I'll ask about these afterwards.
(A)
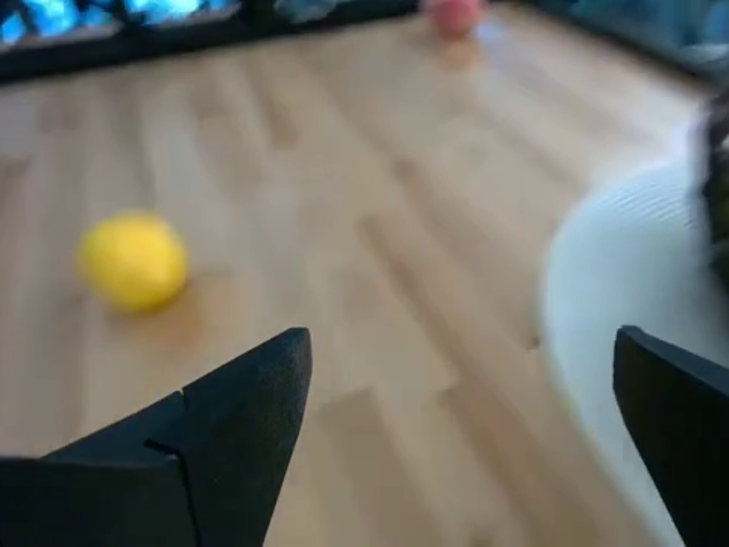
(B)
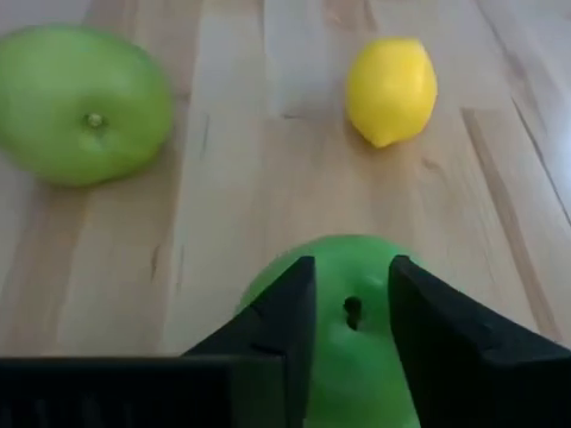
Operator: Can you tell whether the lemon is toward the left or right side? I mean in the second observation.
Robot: Right.
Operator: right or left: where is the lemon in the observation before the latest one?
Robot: Left.
